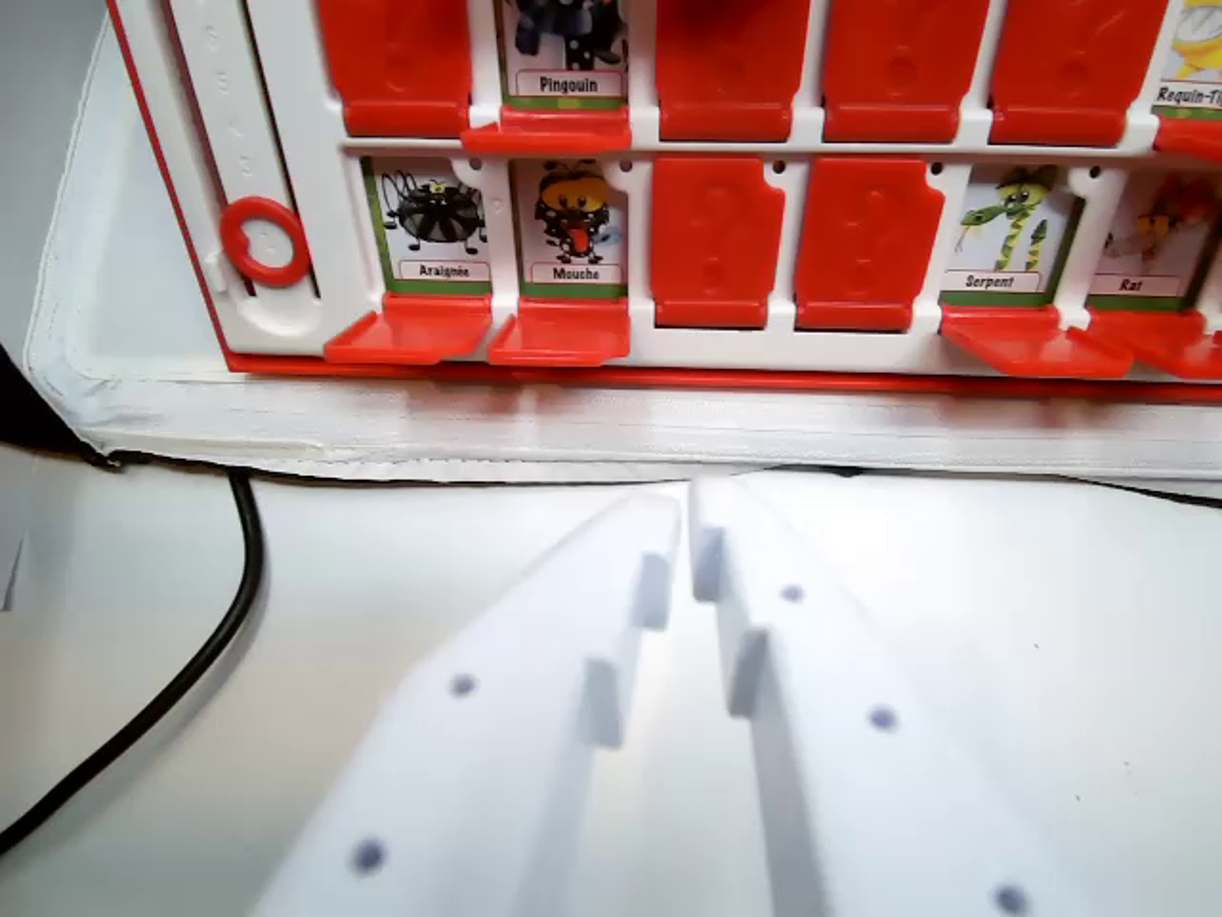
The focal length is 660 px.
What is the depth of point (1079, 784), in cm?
15.2
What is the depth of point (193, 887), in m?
0.154
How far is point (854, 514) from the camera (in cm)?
17.1
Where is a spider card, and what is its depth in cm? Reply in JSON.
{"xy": [430, 234], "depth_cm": 15.5}
